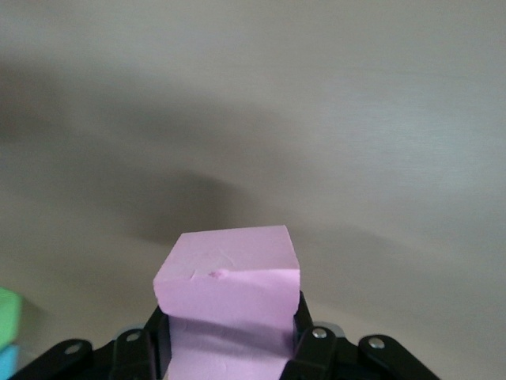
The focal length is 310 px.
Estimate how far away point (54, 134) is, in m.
0.289
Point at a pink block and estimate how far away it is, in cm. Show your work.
Position in the image: (227, 284)
Edges: (158, 302), (297, 302)
Size in the image = 297 − 158 = 139 px
True size ≈ 5.7 cm
Distance = focal length × true size ÷ size in the image = 310 × 5.7 ÷ 139 = 12.7 cm
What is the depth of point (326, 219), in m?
0.277
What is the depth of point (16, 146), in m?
0.296
